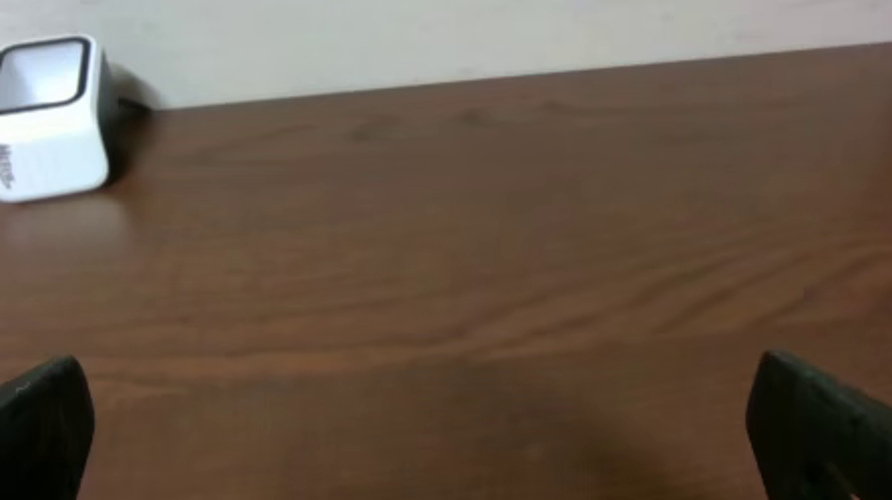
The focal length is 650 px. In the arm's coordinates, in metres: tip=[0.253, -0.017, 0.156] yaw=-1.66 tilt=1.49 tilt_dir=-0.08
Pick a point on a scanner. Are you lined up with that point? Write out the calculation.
Scanner: pixel (41, 121)
Where the gripper would land, going straight down: below the image
Error right in the image ≈ -0.266 m
Error up in the image ≈ 0.342 m
Image right, in the arm's axes = (cos(yaw), sin(yaw)) = (cos(-1.66), sin(-1.66)) = (-0.089, -0.996)
Image up, in the arm's axes = (-sin(yaw), cos(yaw)) = (0.996, -0.089)
Move = error right × image right + error up × image up = -0.266 × (-0.089, -0.996) + 0.342 × (0.996, -0.089) = (0.364, 0.234) m
New position = tip + move = (0.253, -0.017) + (0.364, 0.234) = (0.617, 0.217) m
Distance to move = √(0.364² + 0.234²) = 0.433 m
Lined up (within 0.02 m)? 0.433 ≥ 0.02, so no
